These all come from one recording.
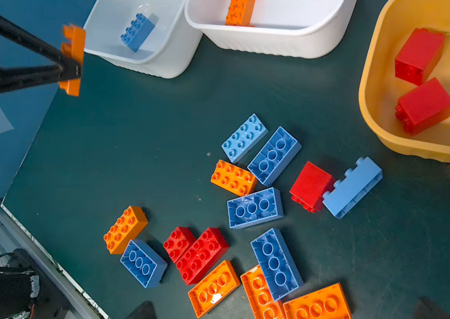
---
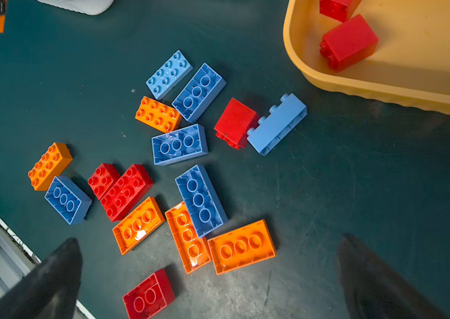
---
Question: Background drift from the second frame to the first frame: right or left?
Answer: right

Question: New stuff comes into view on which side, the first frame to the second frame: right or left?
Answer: right

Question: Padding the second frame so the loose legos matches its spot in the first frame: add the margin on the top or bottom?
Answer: top

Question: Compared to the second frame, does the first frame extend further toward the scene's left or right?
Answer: left

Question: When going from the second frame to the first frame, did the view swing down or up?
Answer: up

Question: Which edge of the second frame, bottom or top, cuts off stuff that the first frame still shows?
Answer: top

